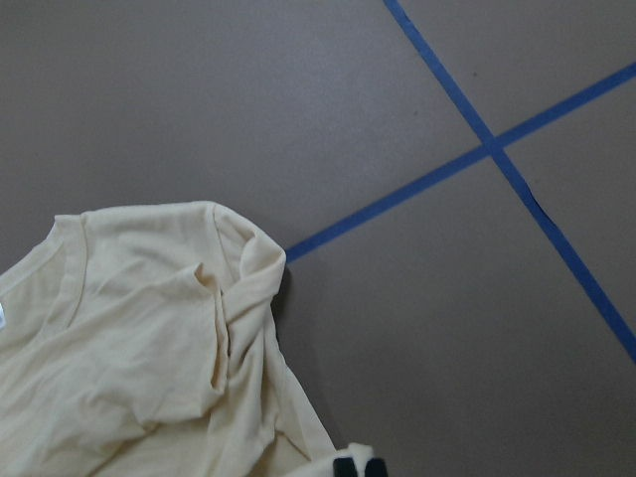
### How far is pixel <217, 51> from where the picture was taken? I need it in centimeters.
Around 39.1 centimeters.

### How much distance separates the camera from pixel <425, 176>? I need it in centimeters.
Around 33.5 centimeters.

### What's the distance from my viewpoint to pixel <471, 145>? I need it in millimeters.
Around 336 millimeters.

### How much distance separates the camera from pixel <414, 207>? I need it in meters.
Around 0.330 meters.

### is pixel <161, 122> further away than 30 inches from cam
No.

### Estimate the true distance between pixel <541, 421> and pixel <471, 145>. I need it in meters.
Around 0.190 meters.

